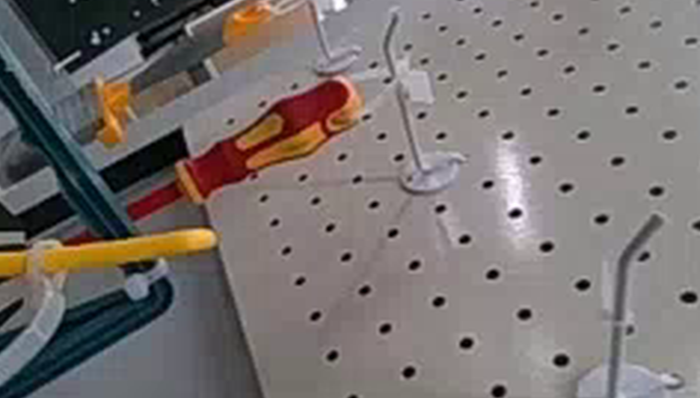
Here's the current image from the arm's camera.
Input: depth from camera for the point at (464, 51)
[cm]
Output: Approximately 46.7 cm.
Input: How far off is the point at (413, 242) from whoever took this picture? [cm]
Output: Approximately 34.9 cm.
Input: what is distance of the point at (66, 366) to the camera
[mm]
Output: 224 mm from the camera.
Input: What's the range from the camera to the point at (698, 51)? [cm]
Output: Roughly 38.6 cm from the viewpoint.
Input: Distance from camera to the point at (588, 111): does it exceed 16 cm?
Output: Yep
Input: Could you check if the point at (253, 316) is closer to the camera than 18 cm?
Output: Nope
